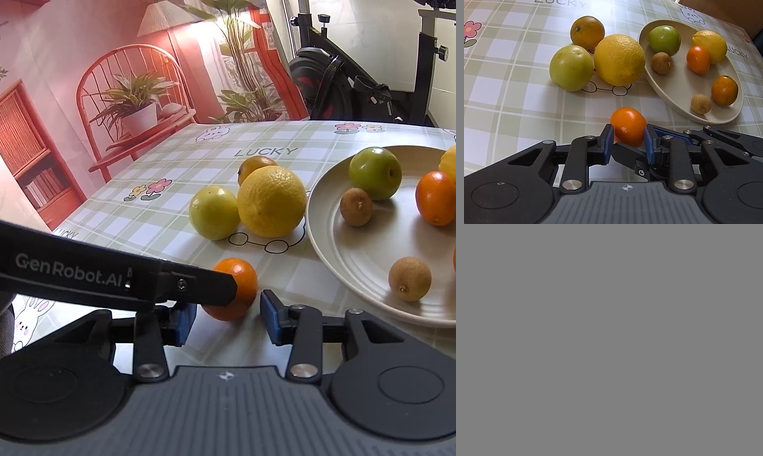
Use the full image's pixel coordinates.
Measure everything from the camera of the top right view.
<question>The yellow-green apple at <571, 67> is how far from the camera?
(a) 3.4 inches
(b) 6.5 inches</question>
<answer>b</answer>
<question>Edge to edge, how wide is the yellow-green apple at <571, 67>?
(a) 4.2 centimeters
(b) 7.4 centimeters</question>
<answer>a</answer>
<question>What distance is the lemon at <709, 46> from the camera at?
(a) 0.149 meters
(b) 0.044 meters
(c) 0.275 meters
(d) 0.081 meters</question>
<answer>c</answer>
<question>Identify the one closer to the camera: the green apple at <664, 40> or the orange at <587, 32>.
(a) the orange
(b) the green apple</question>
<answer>a</answer>
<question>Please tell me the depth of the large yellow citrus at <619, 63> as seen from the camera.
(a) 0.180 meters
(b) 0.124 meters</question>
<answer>a</answer>
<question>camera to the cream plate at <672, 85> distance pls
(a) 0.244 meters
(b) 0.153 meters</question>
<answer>a</answer>
